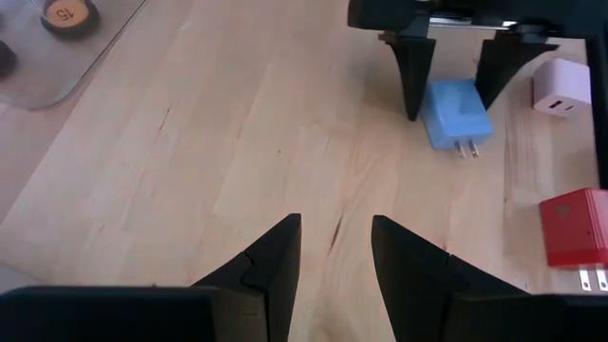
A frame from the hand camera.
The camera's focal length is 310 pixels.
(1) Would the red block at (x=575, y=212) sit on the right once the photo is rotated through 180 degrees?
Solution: No.
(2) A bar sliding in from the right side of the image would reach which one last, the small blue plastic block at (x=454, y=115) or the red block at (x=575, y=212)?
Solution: The small blue plastic block.
